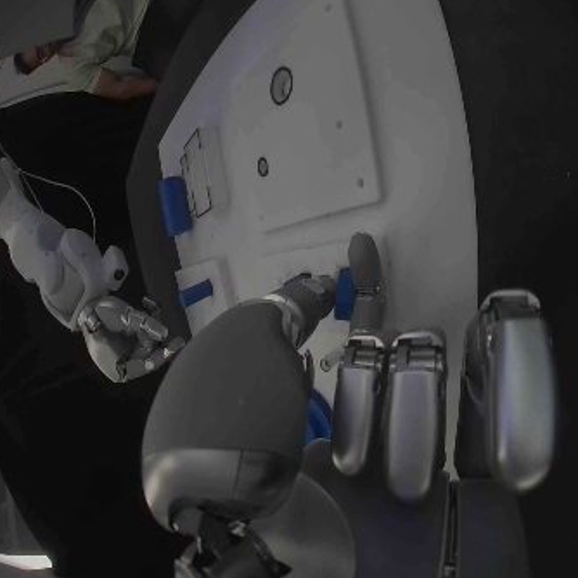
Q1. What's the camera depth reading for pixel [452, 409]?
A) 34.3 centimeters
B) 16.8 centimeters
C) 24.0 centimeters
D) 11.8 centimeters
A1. D)

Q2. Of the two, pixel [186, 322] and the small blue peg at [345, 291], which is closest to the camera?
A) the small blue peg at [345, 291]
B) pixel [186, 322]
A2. A)

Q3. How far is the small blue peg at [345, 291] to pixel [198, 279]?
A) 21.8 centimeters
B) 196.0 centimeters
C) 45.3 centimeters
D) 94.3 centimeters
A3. A)

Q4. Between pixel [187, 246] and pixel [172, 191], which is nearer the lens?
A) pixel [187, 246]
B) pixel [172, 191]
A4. B)

